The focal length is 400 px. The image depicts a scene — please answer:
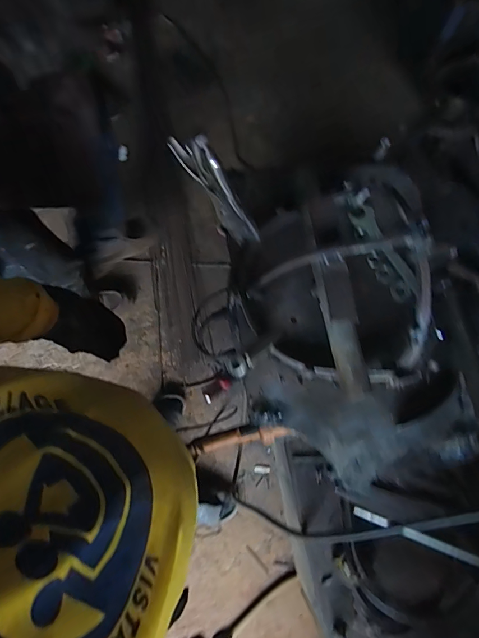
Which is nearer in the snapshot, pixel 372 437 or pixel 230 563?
pixel 372 437

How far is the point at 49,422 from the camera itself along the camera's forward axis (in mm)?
261

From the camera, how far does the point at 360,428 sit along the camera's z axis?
457mm

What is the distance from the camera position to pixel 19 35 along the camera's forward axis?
43.5cm

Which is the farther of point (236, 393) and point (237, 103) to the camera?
point (237, 103)

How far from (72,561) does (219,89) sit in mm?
1823

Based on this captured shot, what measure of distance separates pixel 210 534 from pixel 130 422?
101.6cm

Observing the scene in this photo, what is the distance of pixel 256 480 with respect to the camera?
4.049 feet

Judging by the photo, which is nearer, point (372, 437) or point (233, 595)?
point (372, 437)

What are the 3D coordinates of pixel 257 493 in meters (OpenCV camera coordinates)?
(0.057, 0.542, 1.228)

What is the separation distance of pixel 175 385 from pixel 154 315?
0.843 ft

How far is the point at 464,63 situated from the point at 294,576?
1.79m

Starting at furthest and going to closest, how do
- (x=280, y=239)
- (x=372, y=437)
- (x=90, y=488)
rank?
(x=280, y=239) > (x=372, y=437) > (x=90, y=488)

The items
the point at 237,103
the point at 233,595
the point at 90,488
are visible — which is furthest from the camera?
the point at 237,103

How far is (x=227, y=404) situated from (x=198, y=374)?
0.14 metres

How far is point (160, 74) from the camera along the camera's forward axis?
1.65 m

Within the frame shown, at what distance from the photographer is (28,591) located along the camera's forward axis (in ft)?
0.60

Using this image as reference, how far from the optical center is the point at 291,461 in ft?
2.47

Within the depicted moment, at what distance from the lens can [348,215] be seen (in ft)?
1.79

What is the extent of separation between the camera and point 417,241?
1.321ft

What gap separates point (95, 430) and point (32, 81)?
0.43 m

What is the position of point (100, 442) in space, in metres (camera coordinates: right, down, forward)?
(-0.098, 0.087, 0.279)

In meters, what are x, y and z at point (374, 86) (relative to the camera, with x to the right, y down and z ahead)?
(0.519, -0.895, 1.524)
